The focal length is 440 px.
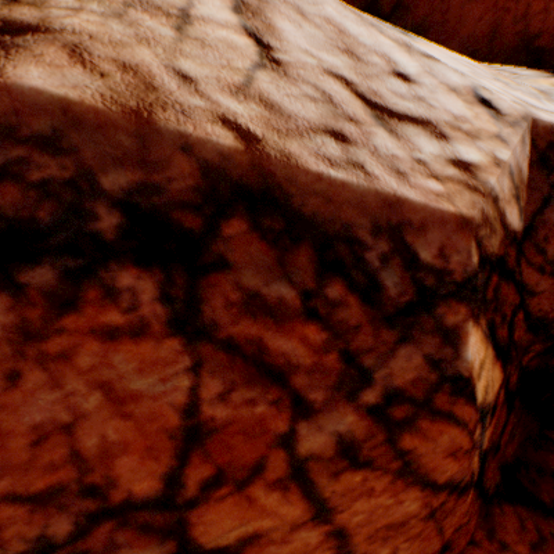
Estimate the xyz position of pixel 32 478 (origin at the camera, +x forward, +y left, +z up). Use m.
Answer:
(2.39, 1.39, -1.15)

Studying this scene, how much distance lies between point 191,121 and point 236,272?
0.95m

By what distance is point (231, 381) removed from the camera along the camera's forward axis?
2.76m

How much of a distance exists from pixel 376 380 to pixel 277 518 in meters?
1.15

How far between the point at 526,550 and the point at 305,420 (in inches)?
122

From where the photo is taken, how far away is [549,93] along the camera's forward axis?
6442 millimetres

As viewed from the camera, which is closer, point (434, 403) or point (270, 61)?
point (434, 403)

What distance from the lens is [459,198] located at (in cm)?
349

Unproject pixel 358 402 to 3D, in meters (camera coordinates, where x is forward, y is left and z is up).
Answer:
(2.97, -0.56, -0.88)

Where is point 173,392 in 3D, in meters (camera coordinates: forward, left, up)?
(2.65, 0.63, -0.72)

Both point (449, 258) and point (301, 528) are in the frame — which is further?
point (449, 258)

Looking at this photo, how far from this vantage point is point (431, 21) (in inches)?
412

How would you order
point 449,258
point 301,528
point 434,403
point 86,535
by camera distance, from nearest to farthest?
point 86,535 → point 301,528 → point 434,403 → point 449,258

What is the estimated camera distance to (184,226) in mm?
2767

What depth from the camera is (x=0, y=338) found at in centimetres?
242

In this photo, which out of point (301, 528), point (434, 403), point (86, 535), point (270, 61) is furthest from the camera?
point (270, 61)

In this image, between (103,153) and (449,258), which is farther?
(449,258)

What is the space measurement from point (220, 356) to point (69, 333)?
0.88 m

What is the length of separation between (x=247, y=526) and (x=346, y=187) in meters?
2.35

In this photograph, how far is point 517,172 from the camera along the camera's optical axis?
14.0 ft

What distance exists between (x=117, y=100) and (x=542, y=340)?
427 centimetres

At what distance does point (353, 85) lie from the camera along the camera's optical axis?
397 centimetres

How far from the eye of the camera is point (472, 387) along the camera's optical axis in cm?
324
